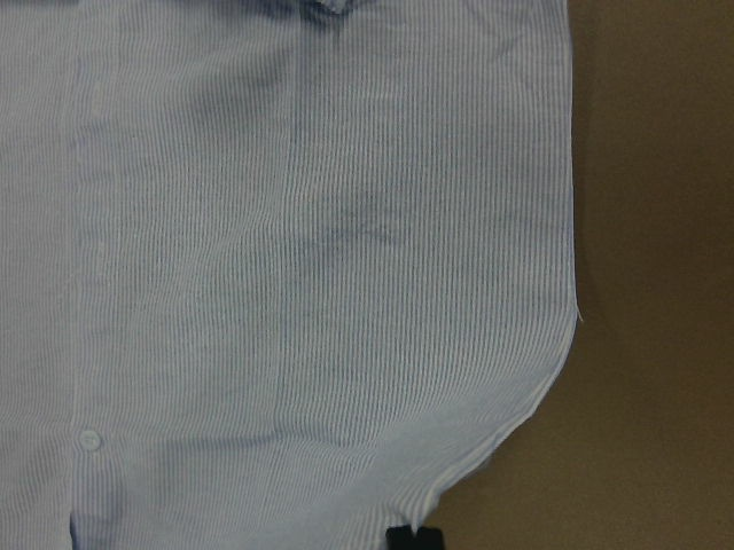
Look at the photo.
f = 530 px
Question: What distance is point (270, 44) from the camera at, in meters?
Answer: ~0.290 m.

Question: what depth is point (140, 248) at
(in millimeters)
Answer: ~302 mm.

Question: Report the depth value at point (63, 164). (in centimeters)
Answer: ~31.2 cm.

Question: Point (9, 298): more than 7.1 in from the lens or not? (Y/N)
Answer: Y.

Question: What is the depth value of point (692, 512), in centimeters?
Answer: ~26.2 cm.

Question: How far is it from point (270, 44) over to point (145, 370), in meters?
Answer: ~0.195 m.

